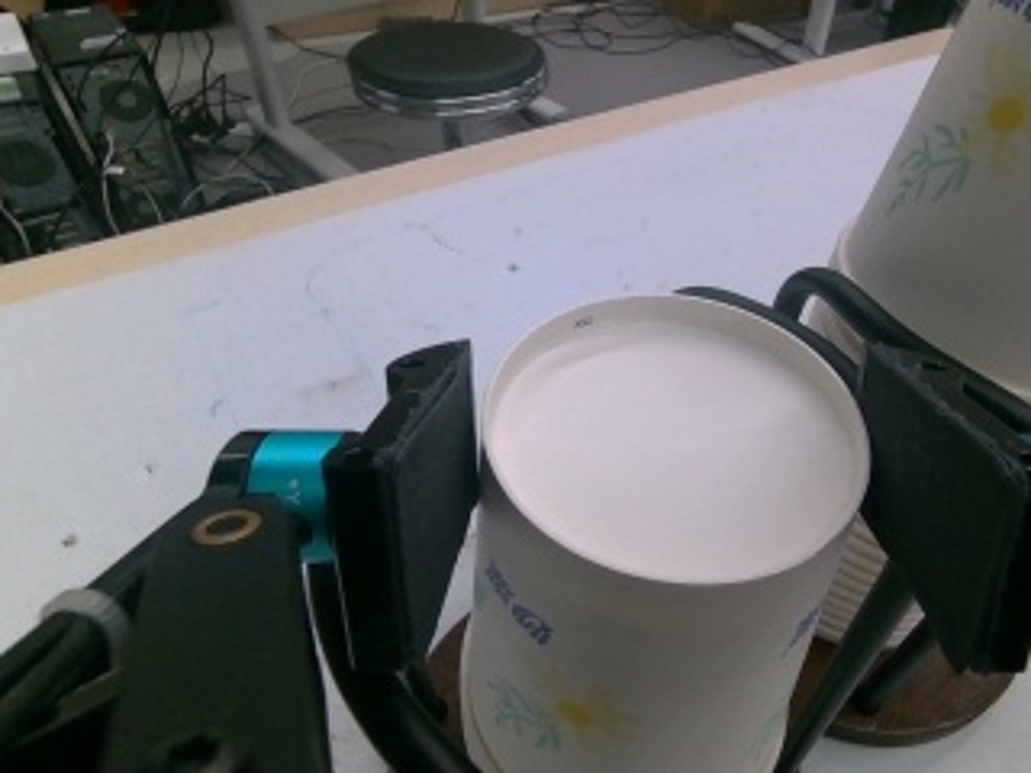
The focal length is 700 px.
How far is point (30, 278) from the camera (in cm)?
36.2
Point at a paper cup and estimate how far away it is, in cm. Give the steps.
Pixel: (674, 439)
Endpoints: (482, 524), (835, 554)
Size in the image = sqrt((835 - 482)^2 + (554 - 524)^2) = 354 px
True size ≈ 4.3 cm
Depth = focal length * true size / size in the image = 700 * 4.3 / 354 = 8.5 cm
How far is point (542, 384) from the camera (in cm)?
9.6
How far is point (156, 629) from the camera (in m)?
0.054
